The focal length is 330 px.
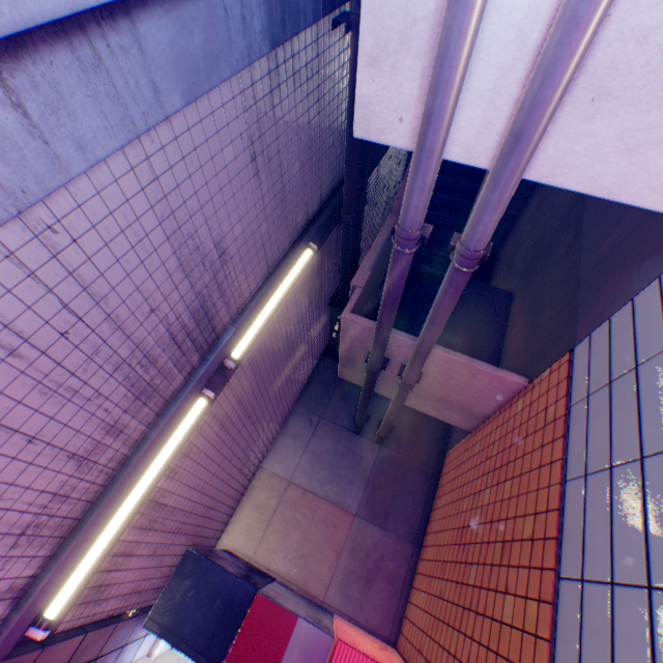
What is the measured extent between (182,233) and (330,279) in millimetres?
4498

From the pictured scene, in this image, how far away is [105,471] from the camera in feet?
9.21

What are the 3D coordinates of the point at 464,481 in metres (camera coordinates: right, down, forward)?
(2.14, 2.40, 5.32)

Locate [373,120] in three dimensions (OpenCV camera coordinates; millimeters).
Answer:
(334, -1678, 2639)

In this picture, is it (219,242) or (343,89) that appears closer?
(219,242)

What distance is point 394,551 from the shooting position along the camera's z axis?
20.7 ft

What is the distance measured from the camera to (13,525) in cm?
220

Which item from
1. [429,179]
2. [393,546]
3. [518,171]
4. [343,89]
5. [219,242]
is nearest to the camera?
[518,171]

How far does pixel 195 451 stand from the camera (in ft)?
13.6

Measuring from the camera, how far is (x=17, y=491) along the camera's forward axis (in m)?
2.13

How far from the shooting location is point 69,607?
2992 millimetres

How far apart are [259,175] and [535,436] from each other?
400 centimetres

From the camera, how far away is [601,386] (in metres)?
2.80

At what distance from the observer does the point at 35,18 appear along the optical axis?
1.35 meters

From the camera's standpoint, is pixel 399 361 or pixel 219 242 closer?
pixel 219 242

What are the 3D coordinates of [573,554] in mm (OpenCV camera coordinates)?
(1734, 1601, 2377)

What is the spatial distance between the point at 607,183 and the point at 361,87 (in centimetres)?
189

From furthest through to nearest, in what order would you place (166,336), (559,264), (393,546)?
(393,546), (559,264), (166,336)

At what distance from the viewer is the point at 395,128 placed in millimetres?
2617

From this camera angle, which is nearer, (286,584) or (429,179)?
(429,179)

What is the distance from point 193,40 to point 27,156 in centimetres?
130

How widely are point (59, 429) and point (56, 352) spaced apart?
0.60m

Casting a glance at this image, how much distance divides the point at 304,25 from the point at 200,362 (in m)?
3.41
